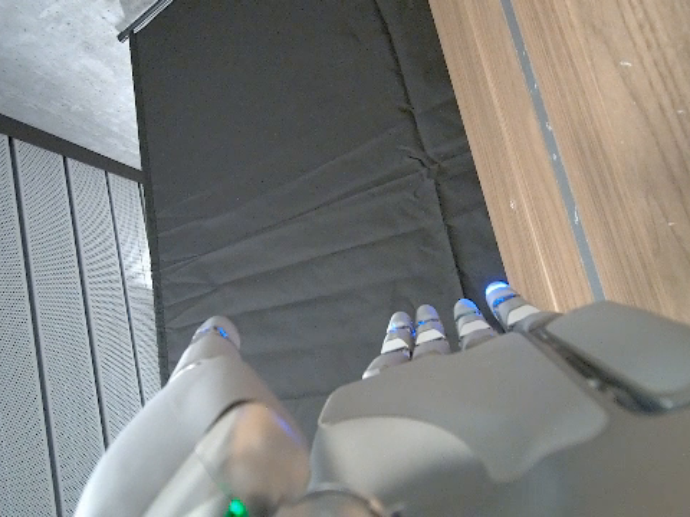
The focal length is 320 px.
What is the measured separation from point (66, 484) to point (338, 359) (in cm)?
121.9

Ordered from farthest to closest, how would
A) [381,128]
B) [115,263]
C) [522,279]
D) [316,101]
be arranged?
[115,263]
[316,101]
[381,128]
[522,279]

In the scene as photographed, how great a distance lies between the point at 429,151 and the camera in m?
0.663

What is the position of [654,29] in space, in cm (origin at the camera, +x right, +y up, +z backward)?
(14.4, 9.8, -15.6)

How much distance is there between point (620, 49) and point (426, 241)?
481 millimetres

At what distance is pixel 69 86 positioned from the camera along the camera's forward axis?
1.241 m

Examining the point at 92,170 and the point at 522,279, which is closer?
the point at 522,279

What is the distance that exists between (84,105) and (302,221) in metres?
1.255

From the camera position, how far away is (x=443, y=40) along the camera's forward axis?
55.1cm

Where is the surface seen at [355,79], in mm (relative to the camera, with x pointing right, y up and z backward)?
(24, 371, -741)

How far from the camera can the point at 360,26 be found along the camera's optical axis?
75.0 cm

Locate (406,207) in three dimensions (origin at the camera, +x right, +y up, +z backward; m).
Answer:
(0.128, 0.097, -0.675)

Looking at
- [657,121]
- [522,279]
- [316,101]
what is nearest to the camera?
[657,121]

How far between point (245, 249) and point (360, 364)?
38.8cm

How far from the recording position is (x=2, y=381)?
103.6cm

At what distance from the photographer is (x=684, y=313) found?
17.6cm

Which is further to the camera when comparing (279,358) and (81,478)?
(81,478)

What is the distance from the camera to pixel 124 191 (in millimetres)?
1731

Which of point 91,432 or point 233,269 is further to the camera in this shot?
point 91,432

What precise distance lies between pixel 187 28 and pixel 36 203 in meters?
0.959

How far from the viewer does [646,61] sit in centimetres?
16.4

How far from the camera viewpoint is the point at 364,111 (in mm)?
726

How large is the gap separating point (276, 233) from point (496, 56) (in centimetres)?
55.9
